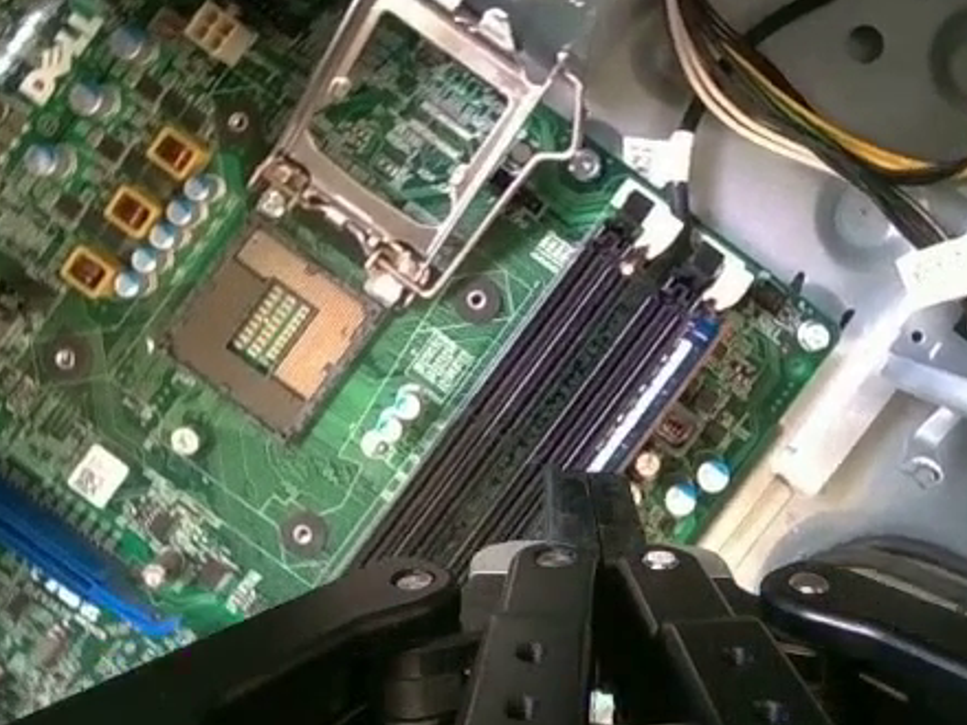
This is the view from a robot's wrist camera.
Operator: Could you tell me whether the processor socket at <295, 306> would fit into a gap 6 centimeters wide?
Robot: yes
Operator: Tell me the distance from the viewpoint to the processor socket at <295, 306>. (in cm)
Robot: 22.0
